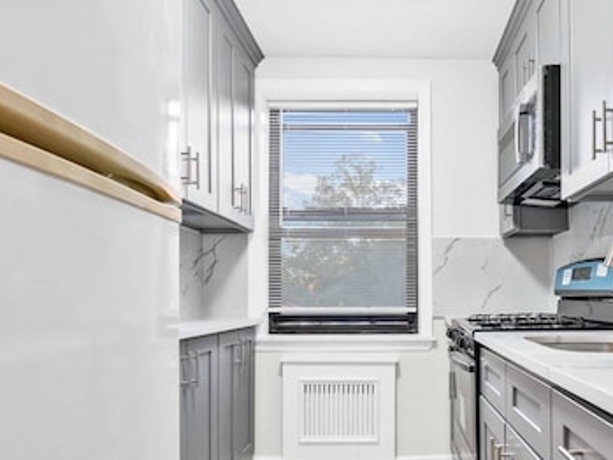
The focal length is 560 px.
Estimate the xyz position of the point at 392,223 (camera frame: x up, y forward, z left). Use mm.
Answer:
(36, 3645, -566)

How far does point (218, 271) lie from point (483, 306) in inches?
66.6

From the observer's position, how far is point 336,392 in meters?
3.36

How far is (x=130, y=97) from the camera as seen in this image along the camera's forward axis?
779 mm

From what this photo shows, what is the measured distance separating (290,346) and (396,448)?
0.90 metres

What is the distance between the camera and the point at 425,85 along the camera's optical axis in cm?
363

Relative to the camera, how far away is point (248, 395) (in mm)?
3384

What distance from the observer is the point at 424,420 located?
10.9ft

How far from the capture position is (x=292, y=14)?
10.6 feet

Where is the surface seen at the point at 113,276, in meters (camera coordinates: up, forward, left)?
(-0.06, 0.68, 0.21)

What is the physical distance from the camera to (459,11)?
304 centimetres

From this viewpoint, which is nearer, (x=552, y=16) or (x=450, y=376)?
(x=552, y=16)

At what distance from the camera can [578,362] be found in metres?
1.13

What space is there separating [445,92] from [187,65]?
1710mm

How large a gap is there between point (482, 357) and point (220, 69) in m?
1.98

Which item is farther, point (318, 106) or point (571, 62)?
point (318, 106)

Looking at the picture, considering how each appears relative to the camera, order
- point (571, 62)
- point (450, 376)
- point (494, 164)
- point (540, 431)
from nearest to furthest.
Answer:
point (540, 431)
point (571, 62)
point (450, 376)
point (494, 164)

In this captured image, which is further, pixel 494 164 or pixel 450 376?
pixel 494 164

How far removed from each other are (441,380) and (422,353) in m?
0.20

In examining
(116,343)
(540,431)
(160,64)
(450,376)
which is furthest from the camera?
(450,376)

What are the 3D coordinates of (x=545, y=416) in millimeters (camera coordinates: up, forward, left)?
(-414, 1152, -527)

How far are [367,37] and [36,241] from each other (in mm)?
3158

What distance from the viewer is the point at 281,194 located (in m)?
3.78
